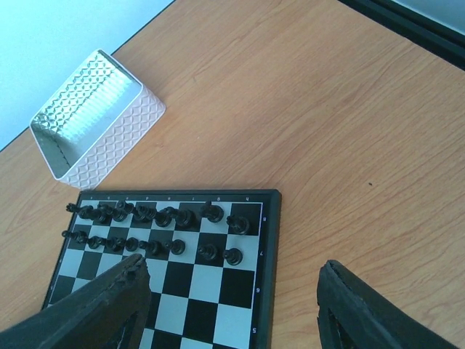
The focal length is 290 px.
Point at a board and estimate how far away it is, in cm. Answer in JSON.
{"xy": [211, 305], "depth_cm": 25.8}
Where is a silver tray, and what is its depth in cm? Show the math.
Location: (102, 110)
Endpoints: (49, 168), (133, 76)
Size in the image = √((133 - 49)² + (168 - 76)²) = 125 px
True size ≈ 19.5 cm
Distance = focal length × true size / size in the image = 290 × 19.5 / 125 = 45.2 cm
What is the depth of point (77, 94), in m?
0.477
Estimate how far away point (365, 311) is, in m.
0.062
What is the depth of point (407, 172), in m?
0.250
